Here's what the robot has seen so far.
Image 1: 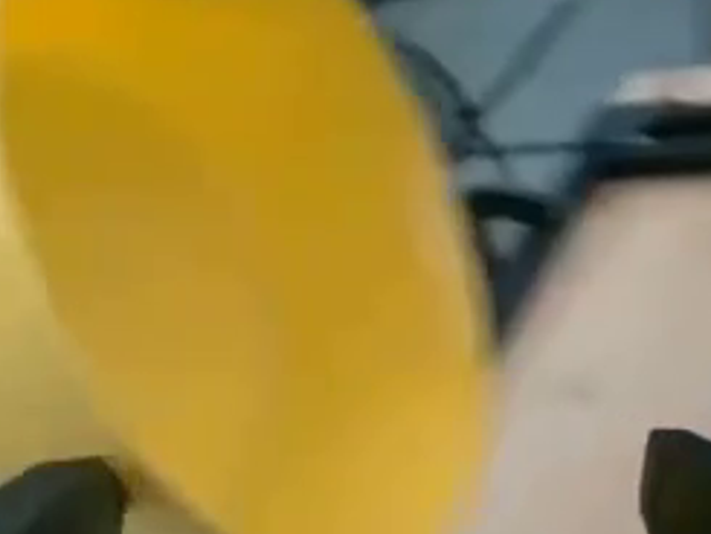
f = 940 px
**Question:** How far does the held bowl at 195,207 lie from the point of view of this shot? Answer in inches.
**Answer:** 7.2 inches

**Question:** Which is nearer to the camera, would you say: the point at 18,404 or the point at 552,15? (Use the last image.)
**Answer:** the point at 18,404

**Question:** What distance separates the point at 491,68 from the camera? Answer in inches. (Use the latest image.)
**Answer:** 133.1 inches

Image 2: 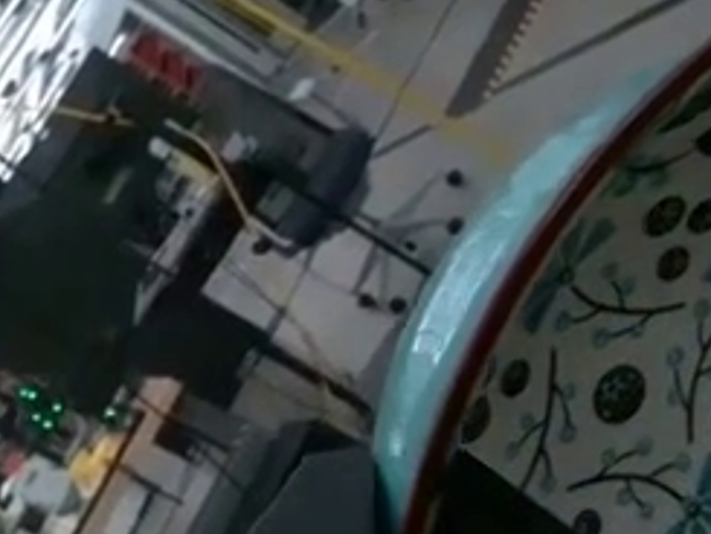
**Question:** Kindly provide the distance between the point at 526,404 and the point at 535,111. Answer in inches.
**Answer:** 154.5 inches

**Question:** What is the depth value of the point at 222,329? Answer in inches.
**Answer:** 120.0 inches

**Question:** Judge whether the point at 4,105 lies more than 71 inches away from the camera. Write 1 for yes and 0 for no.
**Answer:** 1

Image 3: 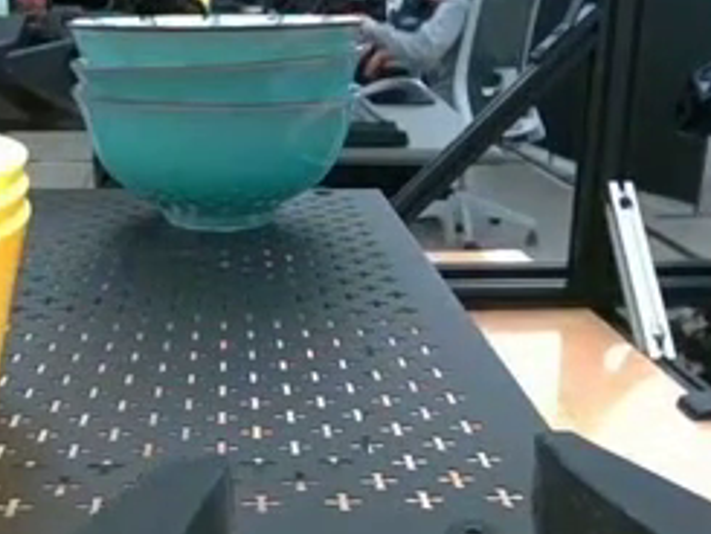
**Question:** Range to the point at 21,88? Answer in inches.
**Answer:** 19.9 inches

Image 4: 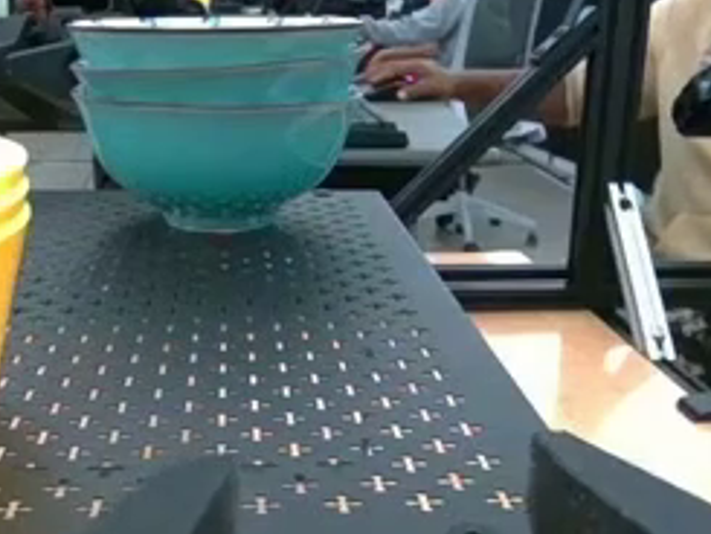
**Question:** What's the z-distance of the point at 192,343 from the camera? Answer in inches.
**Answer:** 10.6 inches

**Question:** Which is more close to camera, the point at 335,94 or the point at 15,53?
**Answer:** the point at 335,94

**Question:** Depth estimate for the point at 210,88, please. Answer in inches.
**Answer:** 13.1 inches

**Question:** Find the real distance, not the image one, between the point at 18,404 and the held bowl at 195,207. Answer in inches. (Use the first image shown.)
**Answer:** 3.2 inches

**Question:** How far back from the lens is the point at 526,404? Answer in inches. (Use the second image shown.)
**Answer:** 5.5 inches

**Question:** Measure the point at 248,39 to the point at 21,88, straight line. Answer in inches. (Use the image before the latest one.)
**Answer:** 9.1 inches

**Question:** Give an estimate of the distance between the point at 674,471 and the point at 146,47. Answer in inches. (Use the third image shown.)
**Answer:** 14.9 inches

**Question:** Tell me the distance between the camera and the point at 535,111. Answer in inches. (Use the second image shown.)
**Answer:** 155.3 inches

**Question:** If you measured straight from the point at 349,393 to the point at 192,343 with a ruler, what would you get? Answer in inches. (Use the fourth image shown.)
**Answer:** 2.2 inches

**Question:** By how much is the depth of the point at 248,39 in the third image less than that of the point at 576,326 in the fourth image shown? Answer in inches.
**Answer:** 17.5 inches

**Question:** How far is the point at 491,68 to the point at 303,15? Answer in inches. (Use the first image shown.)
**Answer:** 129.5 inches

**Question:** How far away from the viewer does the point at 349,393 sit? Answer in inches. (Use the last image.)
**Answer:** 9.3 inches

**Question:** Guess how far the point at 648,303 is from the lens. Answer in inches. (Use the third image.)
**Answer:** 28.6 inches

